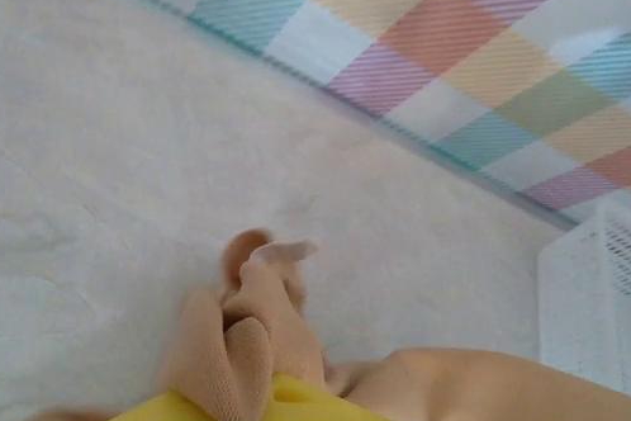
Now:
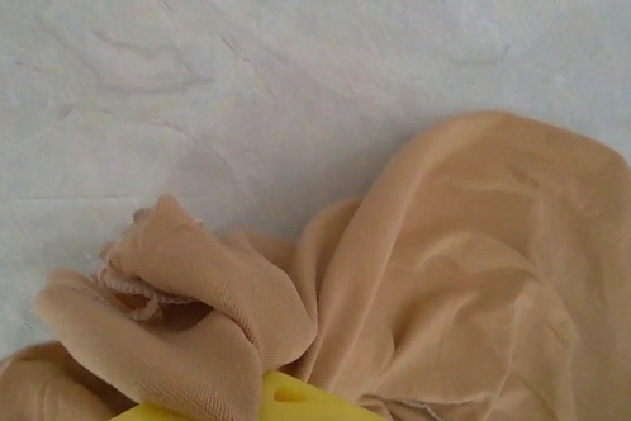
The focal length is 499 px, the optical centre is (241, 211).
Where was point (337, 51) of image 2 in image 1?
[178, 210]
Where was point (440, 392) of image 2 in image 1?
out of view
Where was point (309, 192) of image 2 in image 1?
[158, 322]
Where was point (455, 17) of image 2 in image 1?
[271, 179]
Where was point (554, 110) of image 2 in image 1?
[354, 243]
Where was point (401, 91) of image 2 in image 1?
[230, 237]
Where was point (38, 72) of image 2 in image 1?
out of view
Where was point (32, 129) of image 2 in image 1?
out of view
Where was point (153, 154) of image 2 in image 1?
[25, 300]
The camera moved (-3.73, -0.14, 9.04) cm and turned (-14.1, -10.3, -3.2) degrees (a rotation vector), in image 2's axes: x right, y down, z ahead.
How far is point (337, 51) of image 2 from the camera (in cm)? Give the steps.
Same point in image 1: (178, 210)
Lens distortion: small
Corrected for the turn = (178, 210) rotated by (14.1, 10.3, 3.2) degrees = (272, 84)
Shift in x = 272 − 337 = -65 px
Pixels from centre = 272 − 241 = 31 px
Depth = (focal length × move right − pixels from centre × move ahead) ÷ shift = (499 × (-3.73) − 31 × 9.04) ÷ (-65) = (-1861.27 − 280.24) ÷ (-65) = -2141.51 ÷ (-65) = 32.9 cm
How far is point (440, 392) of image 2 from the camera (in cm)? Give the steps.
Same point in image 1: out of view, so can't triangulate
Depth ≈ 29.4 cm
